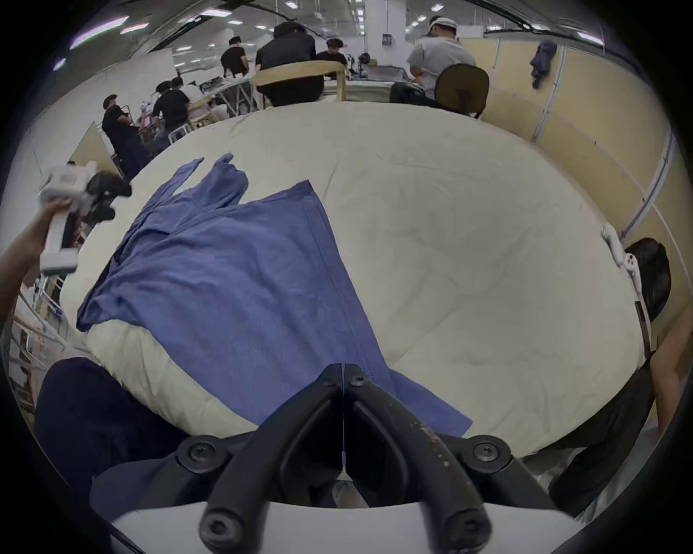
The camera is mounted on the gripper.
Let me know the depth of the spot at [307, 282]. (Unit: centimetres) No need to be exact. approx. 20 cm
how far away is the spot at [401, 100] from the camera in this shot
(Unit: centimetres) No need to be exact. approx. 125 cm
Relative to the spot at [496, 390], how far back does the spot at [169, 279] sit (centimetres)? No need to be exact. approx. 7 cm
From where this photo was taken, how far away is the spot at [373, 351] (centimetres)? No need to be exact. approx. 16 cm
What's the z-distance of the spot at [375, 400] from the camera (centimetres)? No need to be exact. approx. 7 cm
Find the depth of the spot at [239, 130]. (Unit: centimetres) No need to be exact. approx. 54 cm
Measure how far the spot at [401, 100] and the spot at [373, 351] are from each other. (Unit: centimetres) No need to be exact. approx. 194 cm
